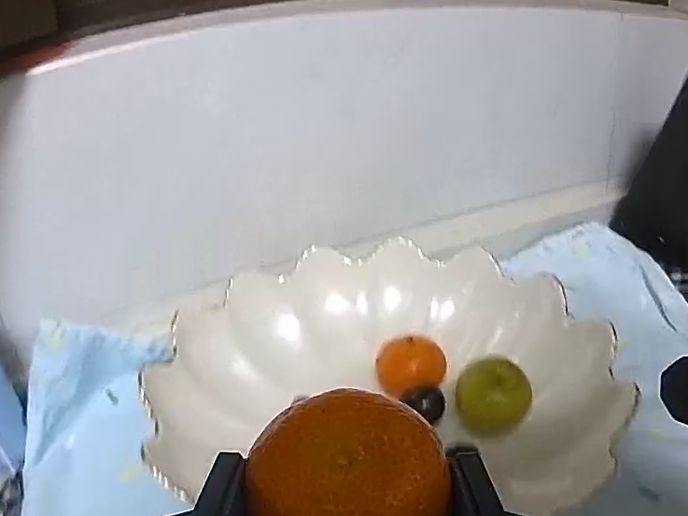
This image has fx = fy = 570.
If the robot picked up the green fruit at pixel (491, 392), it would carry it to the large orange at pixel (345, 476) by moving it to the left in the frame.
The way the white scalloped bowl at pixel (304, 332) must go, vertically in the frame, to land at the large orange at pixel (345, 476) is down.
Compared with the large orange at pixel (345, 476), the white scalloped bowl at pixel (304, 332) is, in distance from the camera, farther.
Relative to the green fruit at pixel (491, 392), the white scalloped bowl at pixel (304, 332) is on the left in the image.
Along the camera's depth axis, the large orange at pixel (345, 476) relative to the green fruit at pixel (491, 392) is closer.
